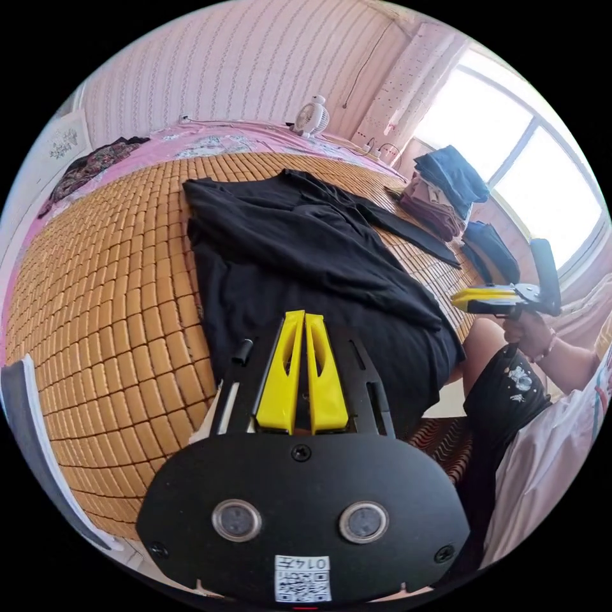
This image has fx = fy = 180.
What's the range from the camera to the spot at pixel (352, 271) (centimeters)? 22.9
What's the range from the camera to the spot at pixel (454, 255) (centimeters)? 42.8
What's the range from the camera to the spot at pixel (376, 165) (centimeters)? 77.1
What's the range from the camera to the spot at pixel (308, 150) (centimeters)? 54.7
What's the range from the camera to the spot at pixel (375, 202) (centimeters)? 43.4
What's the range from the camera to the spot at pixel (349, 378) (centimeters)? 7.5
